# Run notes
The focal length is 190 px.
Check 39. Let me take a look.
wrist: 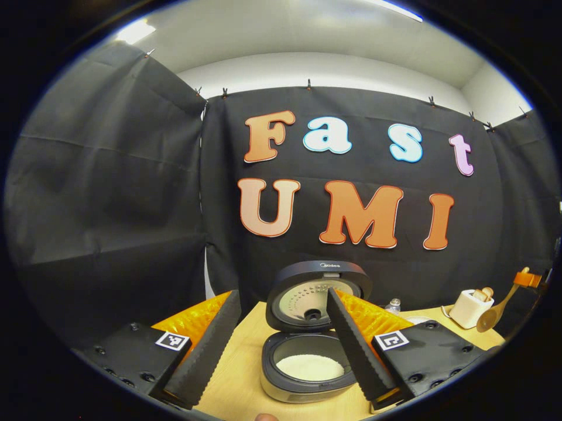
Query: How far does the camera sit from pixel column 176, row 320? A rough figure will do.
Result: Roughly 3 inches.
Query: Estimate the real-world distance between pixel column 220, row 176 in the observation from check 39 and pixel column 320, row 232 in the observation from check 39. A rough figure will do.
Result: Roughly 22 inches in a straight line.
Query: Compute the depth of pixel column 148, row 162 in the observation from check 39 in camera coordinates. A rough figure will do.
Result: It's roughly 23 inches from the lens.
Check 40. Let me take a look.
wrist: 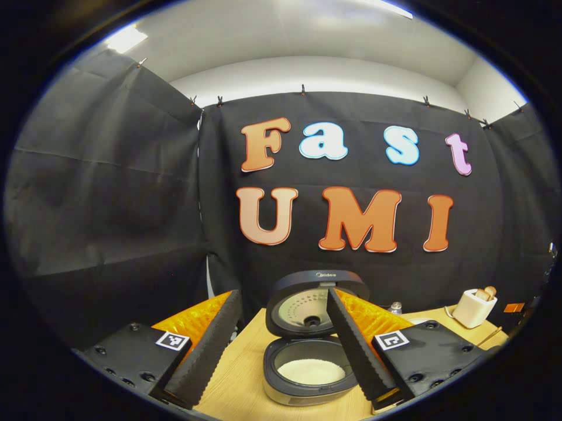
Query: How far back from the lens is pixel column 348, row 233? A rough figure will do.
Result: 29 inches or so.
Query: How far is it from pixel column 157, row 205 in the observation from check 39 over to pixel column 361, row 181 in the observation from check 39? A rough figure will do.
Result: It's about 34 inches.
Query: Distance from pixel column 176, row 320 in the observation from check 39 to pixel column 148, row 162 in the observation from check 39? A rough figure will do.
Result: Around 29 inches.
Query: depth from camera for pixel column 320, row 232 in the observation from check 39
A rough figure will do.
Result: 30 inches.
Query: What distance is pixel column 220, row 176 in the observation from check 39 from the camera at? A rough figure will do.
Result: The depth is 35 inches.
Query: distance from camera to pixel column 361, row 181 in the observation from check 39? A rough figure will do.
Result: The depth is 29 inches.
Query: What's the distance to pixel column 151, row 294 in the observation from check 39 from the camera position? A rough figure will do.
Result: Maybe 22 inches.
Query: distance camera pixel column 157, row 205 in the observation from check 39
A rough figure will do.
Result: I'd estimate 25 inches.
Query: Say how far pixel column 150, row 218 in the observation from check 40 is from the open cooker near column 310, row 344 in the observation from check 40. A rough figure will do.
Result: About 29 inches.
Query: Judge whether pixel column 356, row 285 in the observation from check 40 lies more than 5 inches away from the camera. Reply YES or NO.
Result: YES
